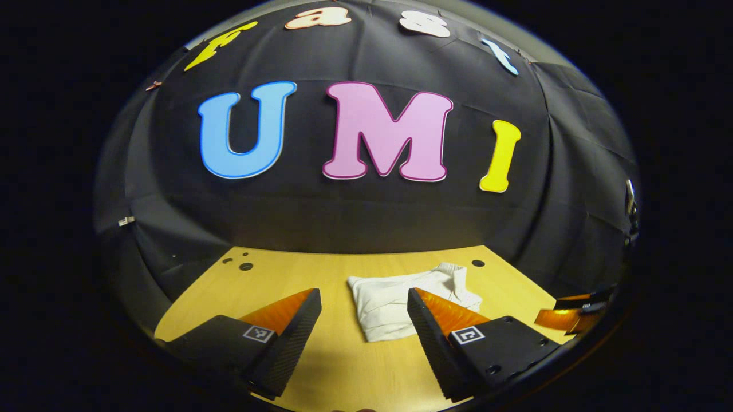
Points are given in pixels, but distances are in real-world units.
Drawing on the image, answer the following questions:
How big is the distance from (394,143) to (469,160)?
10.06 inches

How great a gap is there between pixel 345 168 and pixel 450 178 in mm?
318

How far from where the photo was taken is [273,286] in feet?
1.449

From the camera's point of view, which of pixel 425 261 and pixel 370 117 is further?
pixel 425 261

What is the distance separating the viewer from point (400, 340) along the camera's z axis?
0.959ft

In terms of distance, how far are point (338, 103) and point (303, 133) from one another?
0.125 meters

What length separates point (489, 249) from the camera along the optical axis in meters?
0.677

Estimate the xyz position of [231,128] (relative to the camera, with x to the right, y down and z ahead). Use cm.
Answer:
(-38.8, -26.9, 36.9)

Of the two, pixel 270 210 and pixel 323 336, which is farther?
pixel 270 210

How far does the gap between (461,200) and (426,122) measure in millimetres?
305

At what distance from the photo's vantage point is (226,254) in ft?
1.834

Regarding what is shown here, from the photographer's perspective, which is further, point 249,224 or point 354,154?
point 249,224

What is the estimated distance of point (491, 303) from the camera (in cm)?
35.7

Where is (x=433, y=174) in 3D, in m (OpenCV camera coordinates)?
(0.197, -0.121, 0.499)

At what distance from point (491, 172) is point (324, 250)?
26.12 inches

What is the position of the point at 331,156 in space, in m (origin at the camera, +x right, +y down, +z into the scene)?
(-0.090, -0.162, 0.457)

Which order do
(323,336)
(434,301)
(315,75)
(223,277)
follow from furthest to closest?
1. (223,277)
2. (315,75)
3. (323,336)
4. (434,301)

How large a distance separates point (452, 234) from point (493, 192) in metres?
0.237

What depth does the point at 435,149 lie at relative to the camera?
46.6 cm

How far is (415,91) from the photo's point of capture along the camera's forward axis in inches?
15.66

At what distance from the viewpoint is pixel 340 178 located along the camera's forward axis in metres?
0.486

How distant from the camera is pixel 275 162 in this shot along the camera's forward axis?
44.2 centimetres

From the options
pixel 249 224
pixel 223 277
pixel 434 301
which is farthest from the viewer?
pixel 249 224
